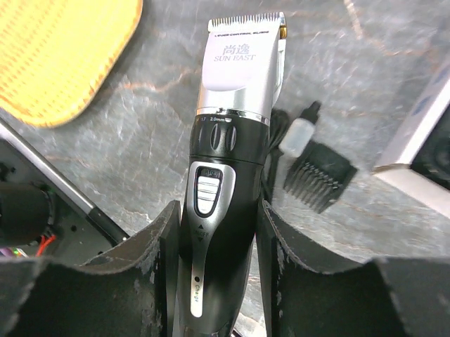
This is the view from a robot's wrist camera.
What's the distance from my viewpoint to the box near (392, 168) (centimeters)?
Maybe 20.1cm.
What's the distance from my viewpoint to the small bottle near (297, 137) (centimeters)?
Maybe 24.2cm.
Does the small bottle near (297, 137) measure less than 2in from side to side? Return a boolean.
True
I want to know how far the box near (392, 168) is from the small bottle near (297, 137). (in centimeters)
It's about 7.7cm.
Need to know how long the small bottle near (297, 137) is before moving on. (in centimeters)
About 5.8cm, I think.
